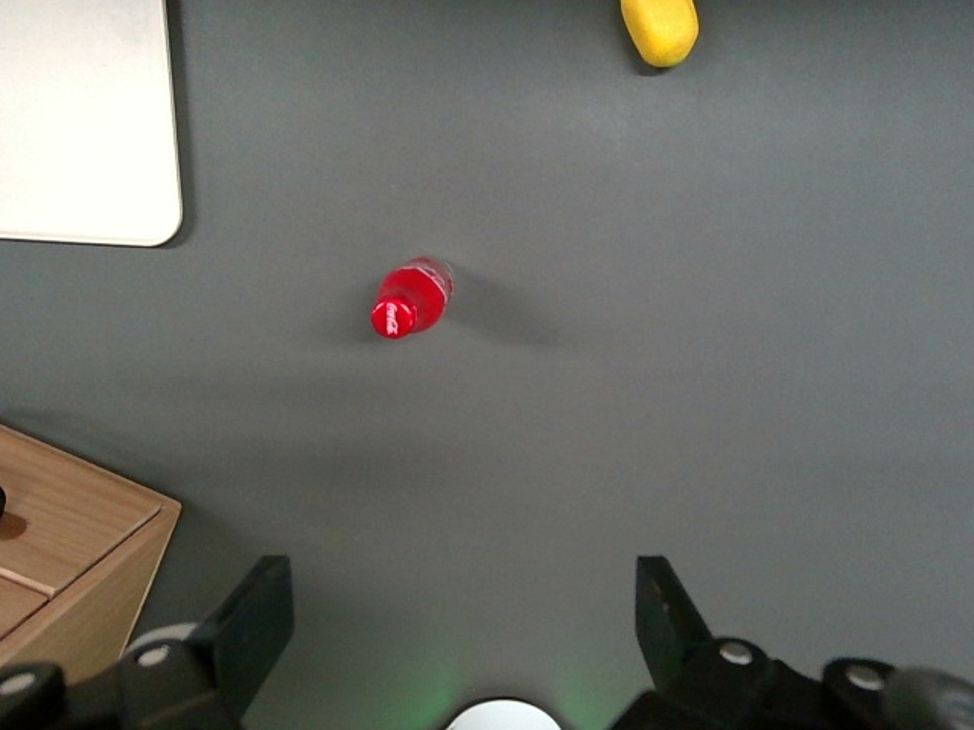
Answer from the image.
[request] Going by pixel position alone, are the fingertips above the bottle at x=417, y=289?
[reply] No.
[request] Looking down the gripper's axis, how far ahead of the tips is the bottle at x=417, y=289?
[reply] 10.9 inches.
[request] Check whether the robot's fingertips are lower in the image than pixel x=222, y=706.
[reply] No.
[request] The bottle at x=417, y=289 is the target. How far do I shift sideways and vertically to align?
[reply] Left 1.8 inches and up 2.9 inches.
